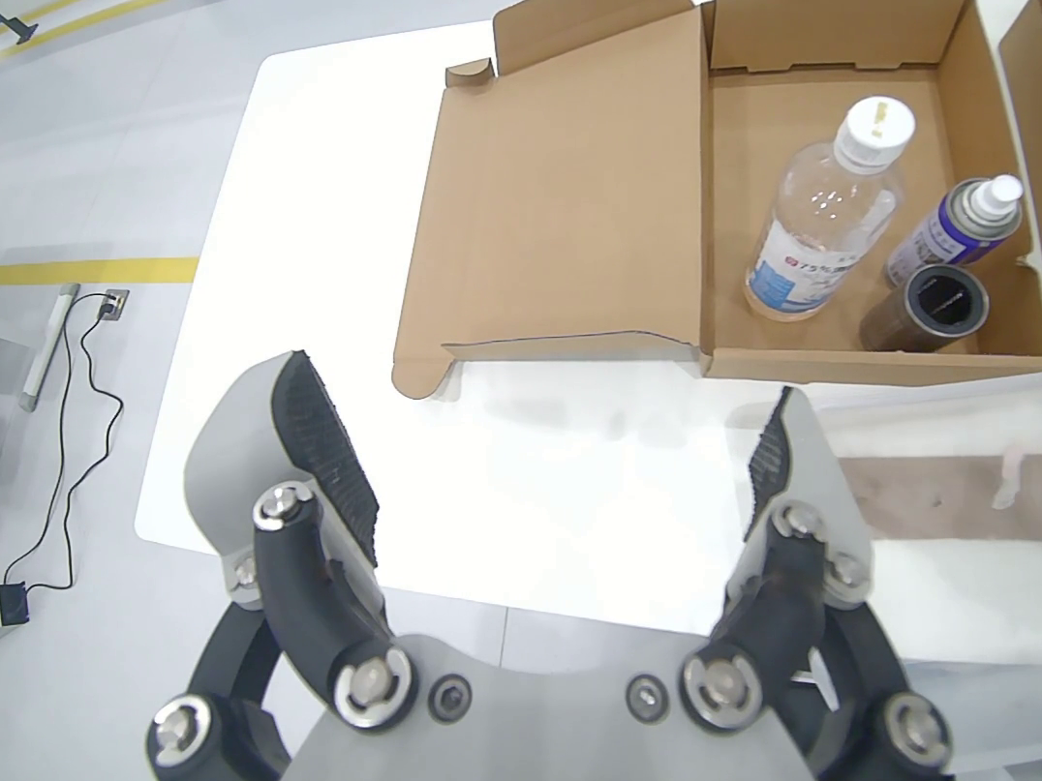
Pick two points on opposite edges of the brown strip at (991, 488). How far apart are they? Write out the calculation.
Actual size ≈ 5.9 cm
Opposite edges: (991, 539), (992, 455)
Apparent size = √((992 − 991)² + (539 − 455)²) = 84 px
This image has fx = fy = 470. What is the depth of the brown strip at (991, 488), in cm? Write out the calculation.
Distance = focal length × actual size / apparent size = 470 × 5.9 / 84 = 33.0 cm
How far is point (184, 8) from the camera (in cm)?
201.4
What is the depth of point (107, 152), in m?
1.830
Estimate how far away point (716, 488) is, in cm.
35.4
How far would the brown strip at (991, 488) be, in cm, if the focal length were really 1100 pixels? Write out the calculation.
Distance = focal length × actual size / apparent size = 1100 × 5.9 / 84 = 77.3 cm
